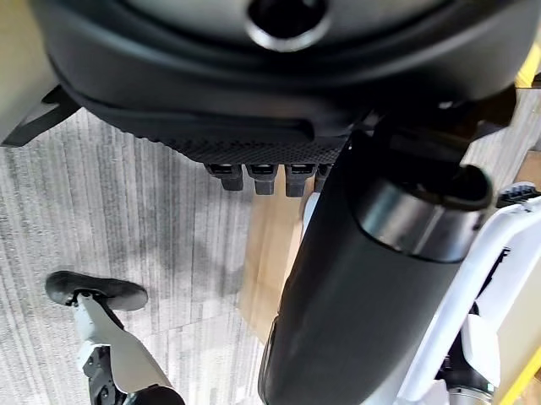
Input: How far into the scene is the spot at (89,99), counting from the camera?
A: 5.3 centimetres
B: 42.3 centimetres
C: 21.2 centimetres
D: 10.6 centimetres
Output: A: 5.3 centimetres
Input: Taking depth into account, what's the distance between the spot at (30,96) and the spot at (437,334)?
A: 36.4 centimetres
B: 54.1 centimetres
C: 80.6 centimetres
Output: A: 36.4 centimetres
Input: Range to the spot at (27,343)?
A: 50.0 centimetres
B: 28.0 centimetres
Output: A: 50.0 centimetres
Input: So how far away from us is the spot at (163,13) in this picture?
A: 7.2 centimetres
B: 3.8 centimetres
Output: B: 3.8 centimetres
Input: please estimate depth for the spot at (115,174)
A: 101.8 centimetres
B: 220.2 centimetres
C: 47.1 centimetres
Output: C: 47.1 centimetres
